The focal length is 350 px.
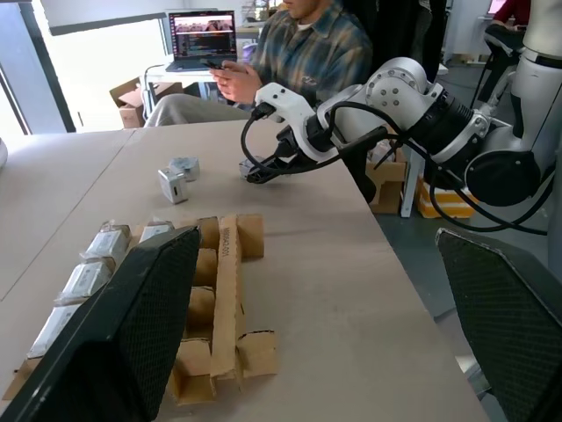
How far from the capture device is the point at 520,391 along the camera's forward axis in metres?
0.07

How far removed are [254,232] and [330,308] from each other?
0.326 feet

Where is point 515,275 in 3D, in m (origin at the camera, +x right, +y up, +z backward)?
(0.047, -0.012, -0.070)

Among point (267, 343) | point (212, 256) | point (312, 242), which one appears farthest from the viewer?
point (312, 242)

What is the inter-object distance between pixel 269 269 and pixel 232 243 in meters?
0.05

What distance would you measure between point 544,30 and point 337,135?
0.625ft

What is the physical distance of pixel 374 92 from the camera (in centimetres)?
33.7

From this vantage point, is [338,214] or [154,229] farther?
[338,214]

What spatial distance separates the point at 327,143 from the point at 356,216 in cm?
9.3

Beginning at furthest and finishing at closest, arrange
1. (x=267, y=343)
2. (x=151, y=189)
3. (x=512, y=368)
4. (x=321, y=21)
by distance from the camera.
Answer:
(x=321, y=21) > (x=151, y=189) > (x=267, y=343) > (x=512, y=368)

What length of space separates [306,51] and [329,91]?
0.14 metres

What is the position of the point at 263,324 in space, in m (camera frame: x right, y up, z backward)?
(-0.014, -0.091, -0.287)

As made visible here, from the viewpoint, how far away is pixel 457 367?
24.9 cm

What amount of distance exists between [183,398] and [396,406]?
0.462ft

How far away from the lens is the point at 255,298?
313 millimetres

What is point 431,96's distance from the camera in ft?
1.09

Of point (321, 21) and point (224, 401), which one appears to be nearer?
point (224, 401)

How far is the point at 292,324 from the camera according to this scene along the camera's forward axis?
28.6 centimetres

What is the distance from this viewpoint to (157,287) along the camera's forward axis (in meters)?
0.07

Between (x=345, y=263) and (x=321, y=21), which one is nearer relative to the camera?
(x=345, y=263)

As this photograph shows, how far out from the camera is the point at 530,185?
1.021 feet

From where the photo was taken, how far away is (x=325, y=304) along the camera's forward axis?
303mm

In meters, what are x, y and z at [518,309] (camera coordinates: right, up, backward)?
(0.047, -0.019, -0.068)
